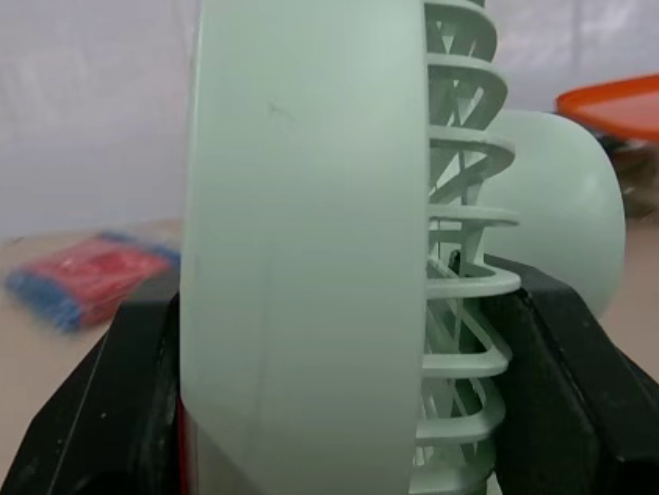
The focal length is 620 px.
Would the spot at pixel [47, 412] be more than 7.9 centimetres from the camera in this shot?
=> No
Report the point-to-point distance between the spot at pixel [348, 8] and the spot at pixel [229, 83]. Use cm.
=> A string stretched from the spot at pixel [348, 8] to the spot at pixel [229, 83] would measure 1.5 centimetres.
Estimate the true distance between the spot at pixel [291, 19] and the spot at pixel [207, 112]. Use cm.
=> A straight line from the spot at pixel [291, 19] to the spot at pixel [207, 112] would be 1.4 centimetres long.
